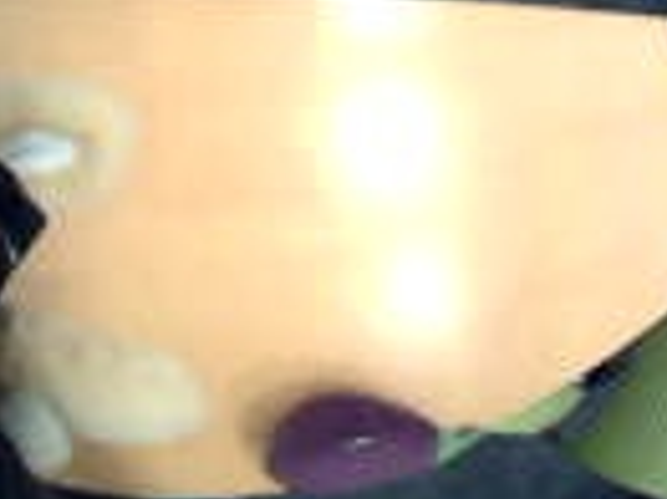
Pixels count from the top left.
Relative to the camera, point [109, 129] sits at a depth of 267 mm.
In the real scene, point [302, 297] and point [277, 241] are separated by 53 mm, point to point.
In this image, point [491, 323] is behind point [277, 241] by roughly 76 mm.
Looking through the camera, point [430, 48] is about 310 mm away.
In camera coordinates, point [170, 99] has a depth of 273 mm.
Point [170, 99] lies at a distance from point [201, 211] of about 88 mm.
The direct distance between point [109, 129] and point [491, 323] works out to 388 mm.
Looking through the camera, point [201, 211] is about 299 mm away.
